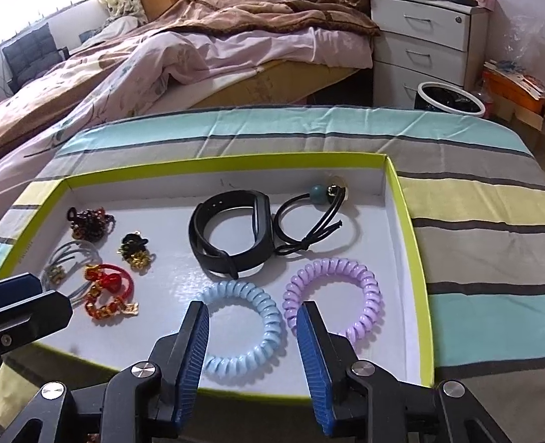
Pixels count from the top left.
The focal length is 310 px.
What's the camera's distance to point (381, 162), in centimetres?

19.7 centimetres

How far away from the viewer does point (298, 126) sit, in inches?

11.5 inches

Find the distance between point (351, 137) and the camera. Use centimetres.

26.8 centimetres

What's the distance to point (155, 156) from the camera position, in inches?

11.6 inches

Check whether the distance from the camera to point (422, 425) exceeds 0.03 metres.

yes

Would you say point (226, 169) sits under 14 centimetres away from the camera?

no

